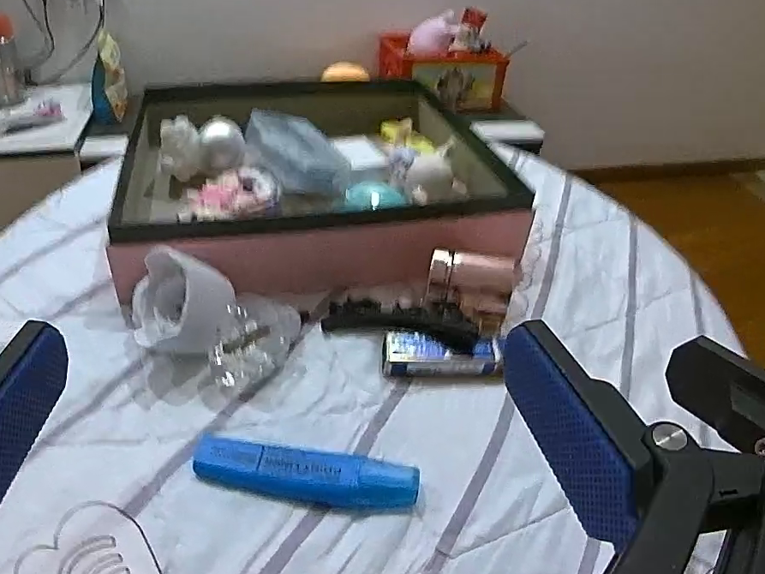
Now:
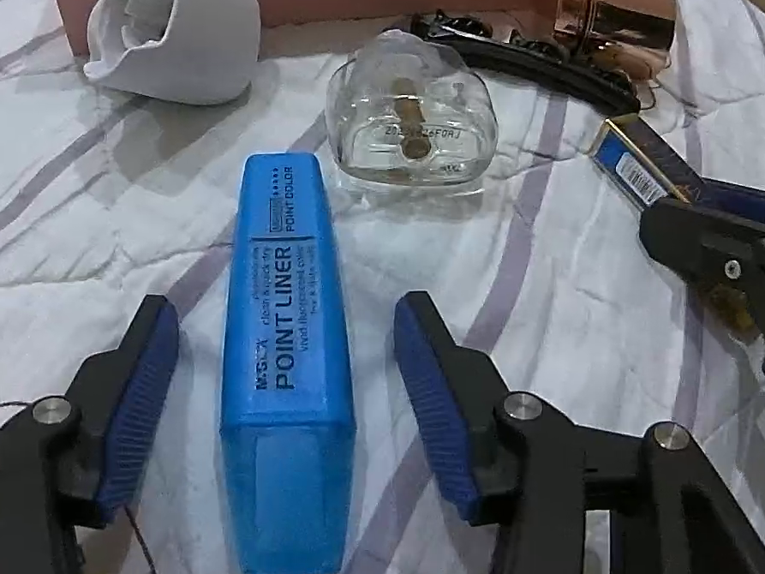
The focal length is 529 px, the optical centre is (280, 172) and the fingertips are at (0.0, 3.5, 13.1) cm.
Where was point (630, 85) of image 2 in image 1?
[478, 327]
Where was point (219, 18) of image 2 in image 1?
[211, 308]
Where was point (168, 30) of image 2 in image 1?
[181, 320]
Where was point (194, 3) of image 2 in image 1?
[197, 303]
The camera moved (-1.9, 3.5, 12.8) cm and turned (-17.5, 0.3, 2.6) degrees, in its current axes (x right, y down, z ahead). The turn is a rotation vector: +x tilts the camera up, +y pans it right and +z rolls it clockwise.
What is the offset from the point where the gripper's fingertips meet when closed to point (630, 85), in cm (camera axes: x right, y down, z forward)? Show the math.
In image 1: (478, 327)
Lens distortion: too large to triangulate
Estimated depth ≈ 15.8 cm
Right of the camera ≈ 12.6 cm
Down from the camera ≈ -3.1 cm
From the fingertips = (right, down, depth) − fingertips = (12.6, -3.1, 15.8) − (0.0, 3.5, 13.1) = (12.6, -6.6, 2.7) cm
If I closed now, would that point be between the fingertips? no
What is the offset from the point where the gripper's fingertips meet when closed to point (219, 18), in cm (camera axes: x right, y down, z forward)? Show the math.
In image 1: (211, 308)
Lens distortion: too large to triangulate
Estimated depth ≈ 14.8 cm
Right of the camera ≈ -1.8 cm
Down from the camera ≈ -4.5 cm
From the fingertips = (right, down, depth) − fingertips = (-1.8, -4.5, 14.8) − (0.0, 3.5, 13.1) = (-1.8, -8.0, 1.7) cm
If I closed now, would that point be between the fingertips? no
